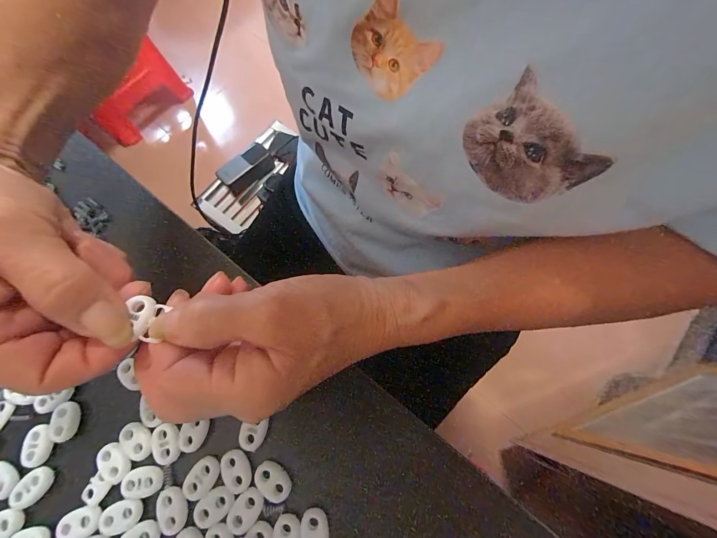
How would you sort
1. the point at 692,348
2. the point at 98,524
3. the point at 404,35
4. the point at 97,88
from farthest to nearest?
the point at 692,348
the point at 97,88
the point at 98,524
the point at 404,35

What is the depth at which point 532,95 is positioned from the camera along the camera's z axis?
0.13m

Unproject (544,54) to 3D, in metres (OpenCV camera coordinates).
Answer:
(0.073, -0.084, 0.122)

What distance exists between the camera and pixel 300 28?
174 mm

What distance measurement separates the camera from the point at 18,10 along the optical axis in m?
0.17

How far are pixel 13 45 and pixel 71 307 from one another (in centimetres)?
15.7

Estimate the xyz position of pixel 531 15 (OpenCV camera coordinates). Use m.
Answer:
(0.067, -0.098, 0.120)

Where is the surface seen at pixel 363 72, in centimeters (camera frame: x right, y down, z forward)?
(0.3, -10.8, 17.1)

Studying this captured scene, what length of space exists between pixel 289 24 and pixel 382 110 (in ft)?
0.24

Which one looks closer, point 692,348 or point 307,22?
point 307,22

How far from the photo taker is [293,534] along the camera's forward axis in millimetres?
167

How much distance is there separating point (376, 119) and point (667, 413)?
2.849 feet

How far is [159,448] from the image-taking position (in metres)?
0.18

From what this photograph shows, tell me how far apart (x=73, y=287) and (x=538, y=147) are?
0.21 meters

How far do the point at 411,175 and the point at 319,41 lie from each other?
0.09 metres

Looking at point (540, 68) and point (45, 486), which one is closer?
point (540, 68)

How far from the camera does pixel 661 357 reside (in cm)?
89.8

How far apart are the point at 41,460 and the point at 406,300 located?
0.24 m

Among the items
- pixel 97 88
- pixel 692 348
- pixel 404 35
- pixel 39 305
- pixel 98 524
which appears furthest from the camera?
pixel 692 348

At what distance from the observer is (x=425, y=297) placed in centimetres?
16.3

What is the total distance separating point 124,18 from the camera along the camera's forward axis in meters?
0.22

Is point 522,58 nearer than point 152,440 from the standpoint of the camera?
Yes

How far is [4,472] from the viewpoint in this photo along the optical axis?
0.19 metres
